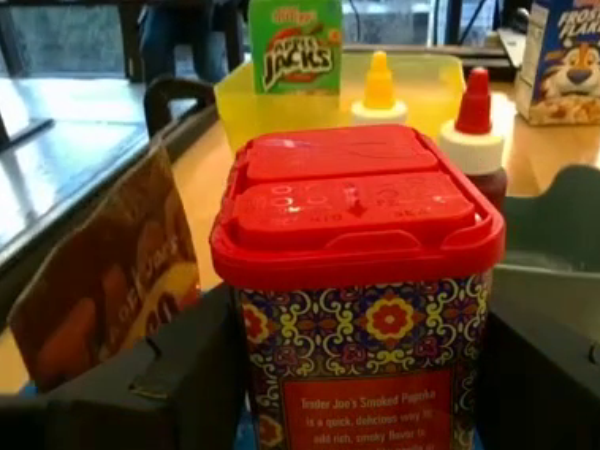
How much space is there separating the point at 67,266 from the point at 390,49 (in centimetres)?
64.4

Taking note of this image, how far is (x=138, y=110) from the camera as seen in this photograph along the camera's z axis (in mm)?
3213

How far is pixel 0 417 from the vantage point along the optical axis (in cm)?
3.6

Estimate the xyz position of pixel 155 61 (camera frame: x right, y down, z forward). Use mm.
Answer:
(-719, -820, 2531)

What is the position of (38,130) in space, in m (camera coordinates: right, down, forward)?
(-1.537, -0.556, 2.990)

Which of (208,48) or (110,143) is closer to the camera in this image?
(208,48)

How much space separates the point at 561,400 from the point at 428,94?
0.413m

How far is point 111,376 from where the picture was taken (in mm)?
64

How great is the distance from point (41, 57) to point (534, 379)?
430.8 cm

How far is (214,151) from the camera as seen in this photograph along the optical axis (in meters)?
0.452

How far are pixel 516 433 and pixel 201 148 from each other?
414 millimetres

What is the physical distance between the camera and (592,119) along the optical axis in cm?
46.4

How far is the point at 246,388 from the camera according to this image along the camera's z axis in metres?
0.091

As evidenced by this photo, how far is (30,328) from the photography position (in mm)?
91

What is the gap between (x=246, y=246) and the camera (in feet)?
0.258

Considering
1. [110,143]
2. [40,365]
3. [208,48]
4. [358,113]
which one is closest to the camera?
[40,365]

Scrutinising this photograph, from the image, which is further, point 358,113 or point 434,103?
point 434,103

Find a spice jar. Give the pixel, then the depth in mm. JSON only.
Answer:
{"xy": [356, 312], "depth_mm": 79}
